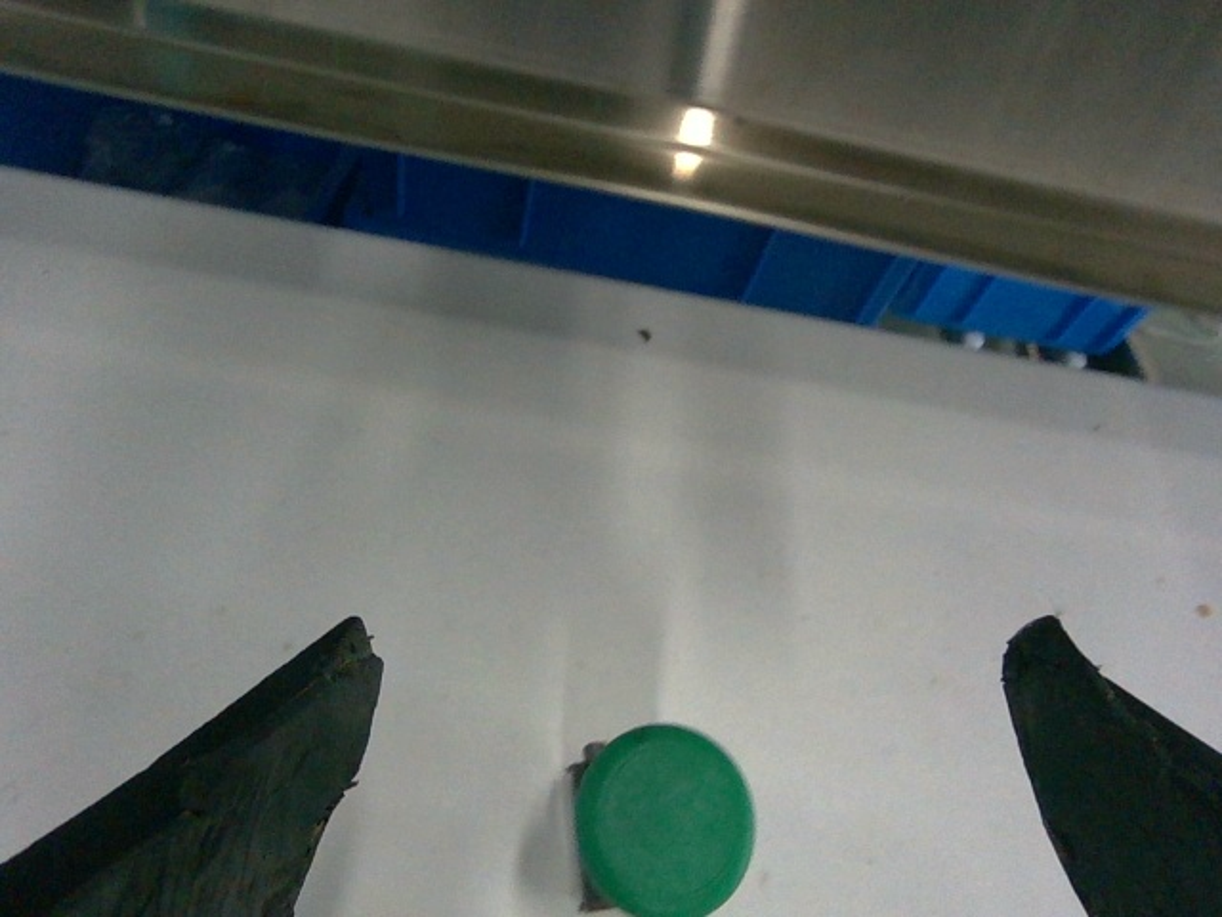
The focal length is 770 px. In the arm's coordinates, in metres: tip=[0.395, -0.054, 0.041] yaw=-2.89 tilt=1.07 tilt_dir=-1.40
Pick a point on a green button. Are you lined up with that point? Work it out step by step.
Green button: pixel (663, 818)
Spot straight below the gripper: (620, 748)
Error right in the image ≈ 0.009 m
Error up in the image ≈ -0.013 m
Image right, in the arm's axes = (cos(yaw), sin(yaw)) = (cos(-2.89), sin(-2.89)) = (-0.969, -0.249)
Image up, in the arm's axes = (-sin(yaw), cos(yaw)) = (0.249, -0.969)
Move = error right * image right + error up * image up = 0.009 * (-0.969, -0.249) + (-0.013) * (0.249, -0.969) = (-0.012, 0.010) m
Goal = tip + move = (0.395, -0.054) + (-0.012, 0.010) = (0.383, -0.044) m
Length of the move = sqrt((-0.012)^2 + 0.010^2) = 0.016 m
Lined up (within 0.02 m)? 0.016 < 0.02, so yes
